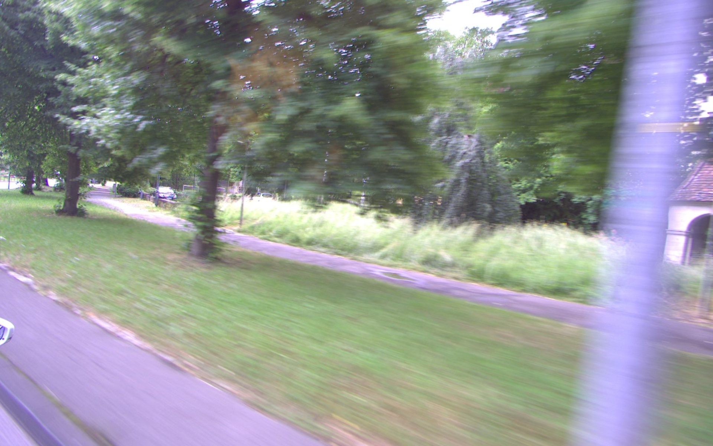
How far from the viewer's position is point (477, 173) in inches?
631

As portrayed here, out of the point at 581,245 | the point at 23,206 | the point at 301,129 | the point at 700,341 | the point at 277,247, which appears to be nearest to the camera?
the point at 301,129

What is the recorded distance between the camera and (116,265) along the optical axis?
640cm

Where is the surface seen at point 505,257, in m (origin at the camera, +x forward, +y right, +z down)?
(11.80, 4.75, 0.75)

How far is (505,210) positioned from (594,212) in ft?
30.4

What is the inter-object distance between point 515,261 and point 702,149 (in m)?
9.98

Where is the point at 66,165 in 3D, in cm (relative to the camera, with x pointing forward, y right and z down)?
(1591, -1265, -280)

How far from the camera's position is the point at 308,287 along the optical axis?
6.38 metres

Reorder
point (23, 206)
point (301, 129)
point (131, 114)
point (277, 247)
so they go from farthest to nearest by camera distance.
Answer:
point (23, 206), point (277, 247), point (131, 114), point (301, 129)

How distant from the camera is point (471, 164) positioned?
631 inches

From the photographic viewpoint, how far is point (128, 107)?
746 cm

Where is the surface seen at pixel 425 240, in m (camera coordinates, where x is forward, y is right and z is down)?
(13.28, 2.45, 0.26)

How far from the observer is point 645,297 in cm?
191

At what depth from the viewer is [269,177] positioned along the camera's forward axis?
6.31 metres

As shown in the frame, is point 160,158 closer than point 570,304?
Yes

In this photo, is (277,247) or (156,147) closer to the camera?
(156,147)

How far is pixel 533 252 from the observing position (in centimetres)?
1281

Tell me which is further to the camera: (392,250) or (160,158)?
(392,250)

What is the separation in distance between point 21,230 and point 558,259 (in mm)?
14184

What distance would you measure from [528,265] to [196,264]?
8678 millimetres

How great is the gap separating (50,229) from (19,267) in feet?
14.2

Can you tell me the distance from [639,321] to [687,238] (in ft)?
1.51

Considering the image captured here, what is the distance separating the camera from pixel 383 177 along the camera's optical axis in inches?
282
